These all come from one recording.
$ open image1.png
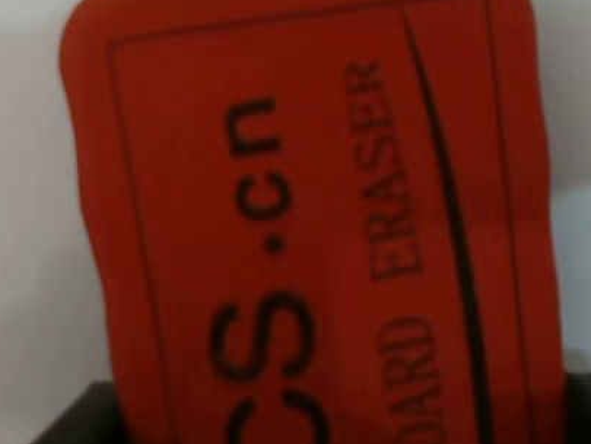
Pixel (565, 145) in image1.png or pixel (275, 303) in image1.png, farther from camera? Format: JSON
{"estimate": "pixel (565, 145) in image1.png"}
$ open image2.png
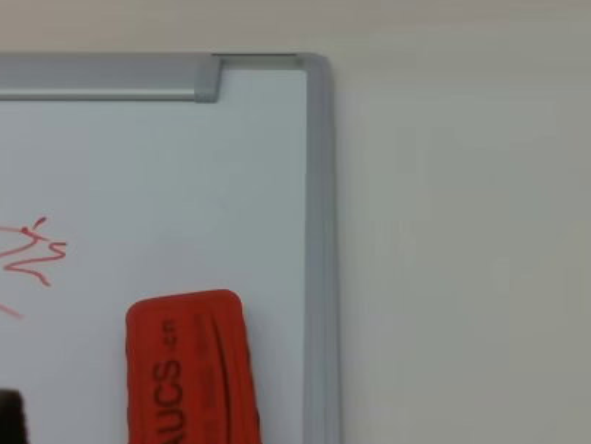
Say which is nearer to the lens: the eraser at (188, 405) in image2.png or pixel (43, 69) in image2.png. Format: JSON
{"estimate": "eraser at (188, 405) in image2.png"}
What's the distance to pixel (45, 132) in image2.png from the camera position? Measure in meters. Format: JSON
{"estimate_m": 0.531}
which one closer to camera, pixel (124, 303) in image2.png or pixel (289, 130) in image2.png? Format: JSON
{"estimate": "pixel (124, 303) in image2.png"}
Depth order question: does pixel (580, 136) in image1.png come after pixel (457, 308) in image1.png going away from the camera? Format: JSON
{"estimate": true}
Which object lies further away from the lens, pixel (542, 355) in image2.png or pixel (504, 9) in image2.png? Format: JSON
{"estimate": "pixel (504, 9) in image2.png"}
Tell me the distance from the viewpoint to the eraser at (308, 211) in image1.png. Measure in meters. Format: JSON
{"estimate_m": 0.105}
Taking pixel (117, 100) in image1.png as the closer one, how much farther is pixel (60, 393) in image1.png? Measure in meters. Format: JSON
{"estimate_m": 0.035}
